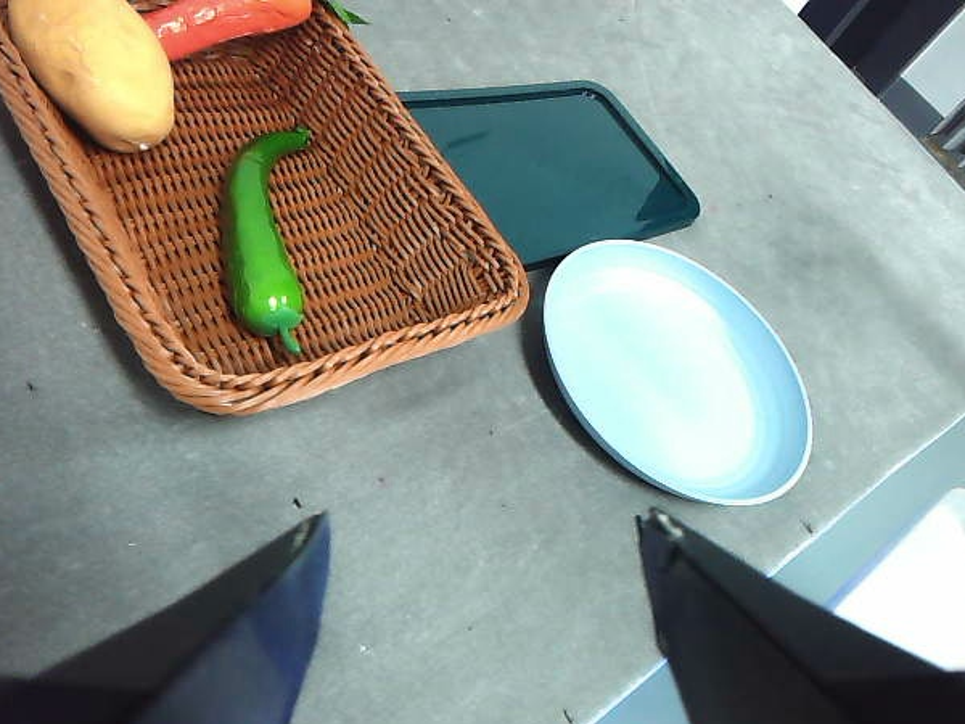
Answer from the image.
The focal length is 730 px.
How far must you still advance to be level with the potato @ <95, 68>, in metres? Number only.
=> 0.251
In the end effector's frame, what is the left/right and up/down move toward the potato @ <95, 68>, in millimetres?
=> 180 to the left and 91 up
